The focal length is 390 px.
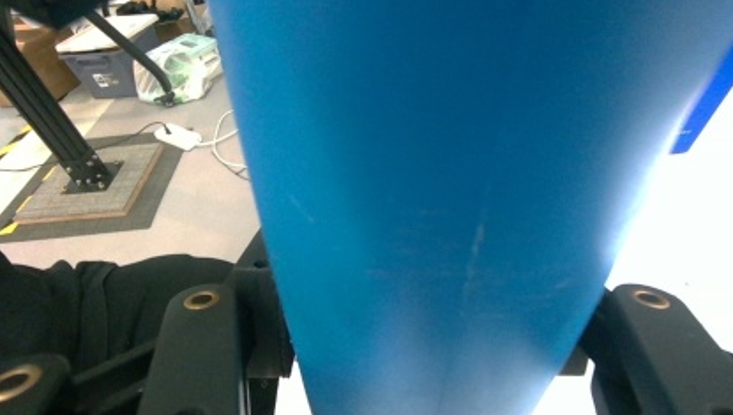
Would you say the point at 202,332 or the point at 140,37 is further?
the point at 140,37

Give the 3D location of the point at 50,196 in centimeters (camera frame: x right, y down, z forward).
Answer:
(-170.1, -5.7, 205.3)

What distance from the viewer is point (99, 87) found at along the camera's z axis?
10.479ft

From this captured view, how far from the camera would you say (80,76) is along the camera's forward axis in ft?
10.30

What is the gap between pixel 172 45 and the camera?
10.884 feet

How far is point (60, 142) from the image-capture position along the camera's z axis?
1883 mm

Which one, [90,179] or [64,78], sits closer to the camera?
[90,179]

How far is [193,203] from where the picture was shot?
187.5 cm

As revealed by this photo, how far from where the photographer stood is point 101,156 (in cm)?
232.9

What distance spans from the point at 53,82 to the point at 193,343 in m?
4.14

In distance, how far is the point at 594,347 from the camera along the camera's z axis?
7.4 centimetres

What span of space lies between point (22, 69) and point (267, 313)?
2.25 m

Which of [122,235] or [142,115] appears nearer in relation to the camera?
[122,235]

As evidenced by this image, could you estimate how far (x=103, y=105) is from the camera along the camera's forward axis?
123.47 inches

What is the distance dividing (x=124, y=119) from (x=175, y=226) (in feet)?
5.36

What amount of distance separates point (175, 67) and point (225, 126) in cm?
111.4

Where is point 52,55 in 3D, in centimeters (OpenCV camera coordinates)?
(-257.3, -124.4, 312.8)

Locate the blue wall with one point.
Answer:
(453,189)
